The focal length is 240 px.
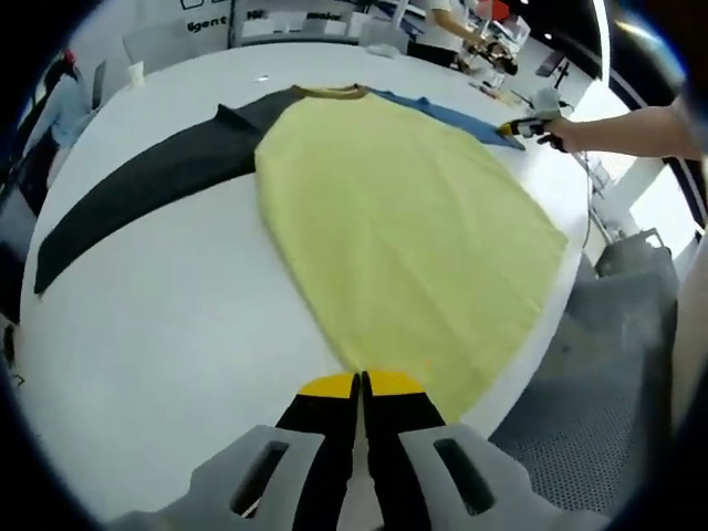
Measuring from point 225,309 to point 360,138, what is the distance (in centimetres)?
21.3

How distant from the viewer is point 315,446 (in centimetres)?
5.2

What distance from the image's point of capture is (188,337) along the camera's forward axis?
10.5 centimetres

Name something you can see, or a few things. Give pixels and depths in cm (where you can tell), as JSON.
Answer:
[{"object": "collar", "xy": [329, 92], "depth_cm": 28.3}, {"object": "dark sleeve", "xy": [133, 199]}, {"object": "white table", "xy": [166, 332], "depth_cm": 10.2}, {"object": "garment", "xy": [409, 232], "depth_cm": 18.1}, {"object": "blue sleeve", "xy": [455, 115], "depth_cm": 38.0}]

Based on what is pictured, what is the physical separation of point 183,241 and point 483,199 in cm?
29.5

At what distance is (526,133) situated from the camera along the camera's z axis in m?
0.368

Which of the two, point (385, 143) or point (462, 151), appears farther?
point (462, 151)

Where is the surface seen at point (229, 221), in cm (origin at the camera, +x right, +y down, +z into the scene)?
(-9.2, -3.1, 14.8)

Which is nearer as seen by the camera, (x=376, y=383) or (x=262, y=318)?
(x=376, y=383)

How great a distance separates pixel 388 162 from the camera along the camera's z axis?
222 mm

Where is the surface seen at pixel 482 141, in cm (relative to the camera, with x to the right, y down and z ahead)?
(23.1, -23.1, 34.9)

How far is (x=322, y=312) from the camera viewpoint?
134 mm

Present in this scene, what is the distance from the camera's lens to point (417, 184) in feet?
0.709

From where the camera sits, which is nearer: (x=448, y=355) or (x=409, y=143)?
(x=448, y=355)

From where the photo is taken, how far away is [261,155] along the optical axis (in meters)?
0.185

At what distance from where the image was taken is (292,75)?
1.078 ft

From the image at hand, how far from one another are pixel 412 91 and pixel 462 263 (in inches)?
17.73

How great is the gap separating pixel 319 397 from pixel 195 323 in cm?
8.7
